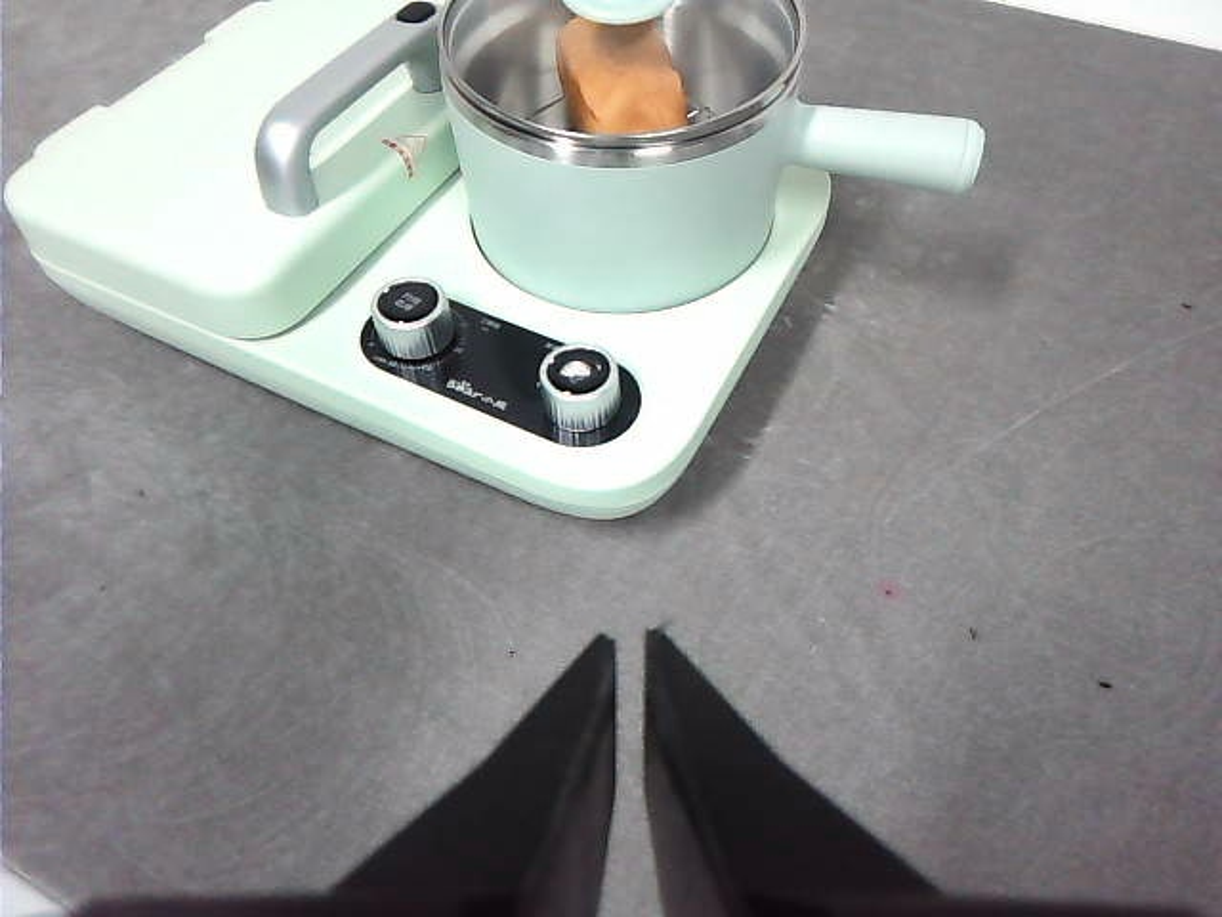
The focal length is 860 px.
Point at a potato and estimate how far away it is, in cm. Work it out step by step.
Position in the image: (619, 83)
Edges: (560, 75), (678, 75)
Span in pixels = 678 - 560 = 118 px
Actual span ≈ 5.5 cm
Distance from the camera = focal length · actual span / span in pixels = 860 · 5.5 / 118 = 40.1 cm
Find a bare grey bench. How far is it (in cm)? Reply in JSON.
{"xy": [995, 572], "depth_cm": 38.3}
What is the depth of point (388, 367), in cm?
37.8
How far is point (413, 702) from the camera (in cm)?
34.9
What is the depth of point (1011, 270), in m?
0.498
